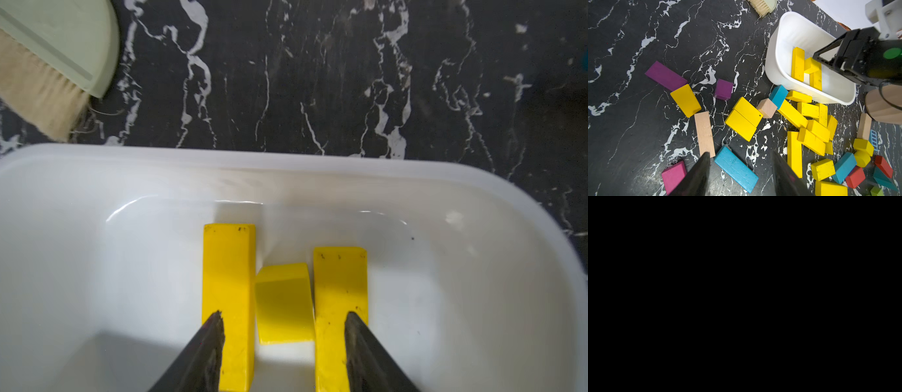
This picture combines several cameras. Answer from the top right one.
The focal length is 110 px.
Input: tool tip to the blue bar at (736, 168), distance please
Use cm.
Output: 12.6 cm
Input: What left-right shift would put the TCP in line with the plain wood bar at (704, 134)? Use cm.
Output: left: 6.5 cm
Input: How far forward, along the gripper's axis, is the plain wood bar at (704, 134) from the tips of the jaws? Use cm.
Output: 8.0 cm
